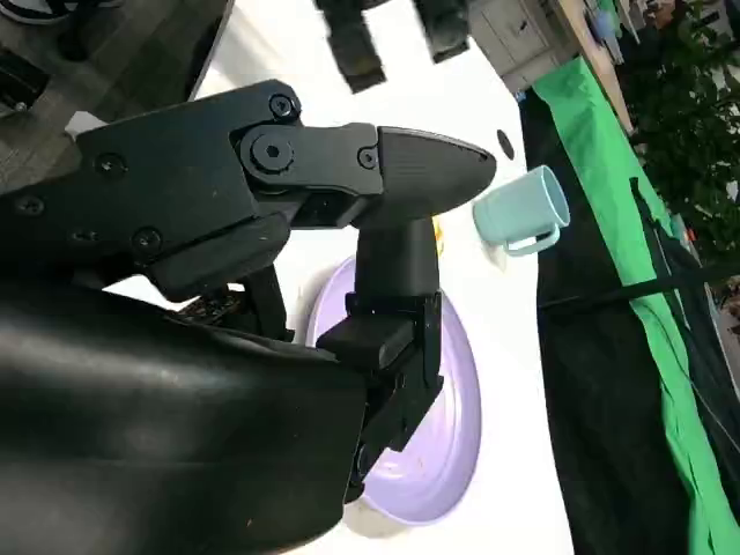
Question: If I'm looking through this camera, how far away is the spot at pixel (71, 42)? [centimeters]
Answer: 79.9 cm

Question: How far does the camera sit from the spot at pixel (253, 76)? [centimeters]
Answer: 32.0 cm

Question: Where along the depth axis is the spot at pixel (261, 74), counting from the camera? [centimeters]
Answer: 32.6 cm

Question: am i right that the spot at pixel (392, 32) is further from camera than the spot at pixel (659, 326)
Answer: no

